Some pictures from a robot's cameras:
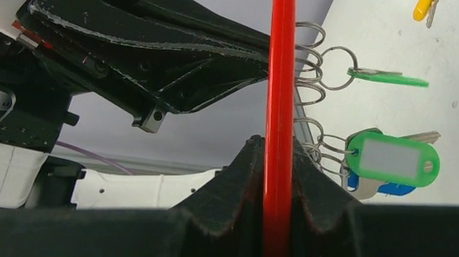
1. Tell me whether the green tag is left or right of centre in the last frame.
Right.
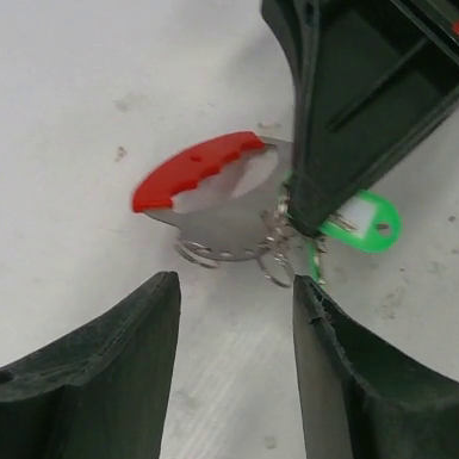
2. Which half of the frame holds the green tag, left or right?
Right.
